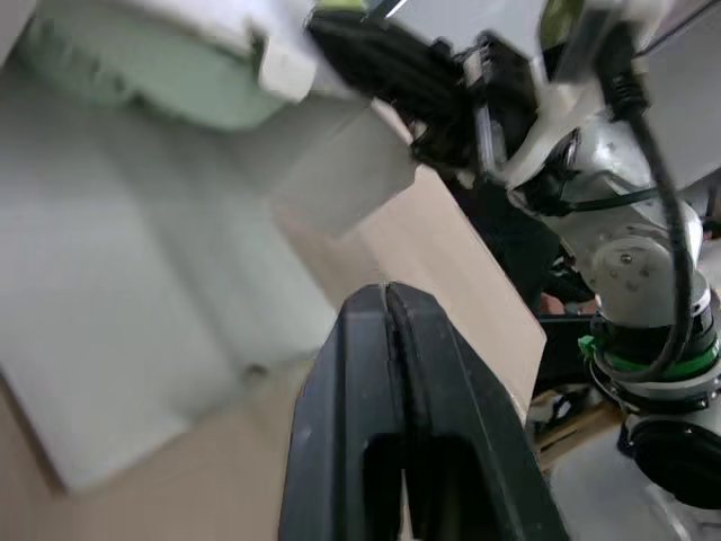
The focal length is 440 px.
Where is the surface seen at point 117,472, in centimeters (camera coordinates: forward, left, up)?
(11.4, 6.4, -5.3)

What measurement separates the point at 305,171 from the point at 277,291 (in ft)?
0.224

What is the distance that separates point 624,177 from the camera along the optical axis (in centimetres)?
22.7

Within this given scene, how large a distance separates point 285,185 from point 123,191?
0.093m

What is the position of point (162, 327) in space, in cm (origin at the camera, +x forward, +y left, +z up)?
(14.8, 6.7, -2.0)

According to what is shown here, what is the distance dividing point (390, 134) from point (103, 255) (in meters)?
0.142

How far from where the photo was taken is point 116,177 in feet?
0.539

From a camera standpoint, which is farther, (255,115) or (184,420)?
(255,115)

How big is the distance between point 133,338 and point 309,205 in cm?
13.9

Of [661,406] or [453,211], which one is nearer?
[661,406]

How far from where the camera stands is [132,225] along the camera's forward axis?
159 millimetres

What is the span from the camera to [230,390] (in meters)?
0.157

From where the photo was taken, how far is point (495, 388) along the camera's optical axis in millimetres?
66

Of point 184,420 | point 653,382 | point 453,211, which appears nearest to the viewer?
point 184,420

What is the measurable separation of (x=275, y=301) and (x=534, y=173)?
0.141 metres

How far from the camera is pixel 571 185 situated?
23.5cm

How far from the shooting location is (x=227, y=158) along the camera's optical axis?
233mm

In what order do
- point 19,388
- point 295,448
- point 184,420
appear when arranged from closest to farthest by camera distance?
point 295,448 → point 19,388 → point 184,420

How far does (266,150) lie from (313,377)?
187 mm

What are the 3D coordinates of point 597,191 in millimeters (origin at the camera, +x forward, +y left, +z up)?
(232, -123, 41)

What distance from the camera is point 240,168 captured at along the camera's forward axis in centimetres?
23.9

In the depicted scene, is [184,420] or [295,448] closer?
[295,448]

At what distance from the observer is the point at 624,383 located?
11.72 inches
